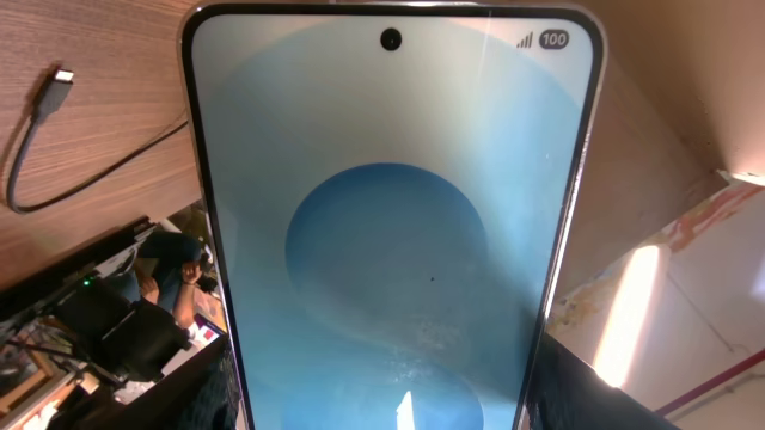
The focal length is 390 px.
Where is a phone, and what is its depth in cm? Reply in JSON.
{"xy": [391, 117], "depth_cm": 7.2}
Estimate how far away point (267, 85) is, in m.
0.070
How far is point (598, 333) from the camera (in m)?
2.177
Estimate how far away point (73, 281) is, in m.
0.448
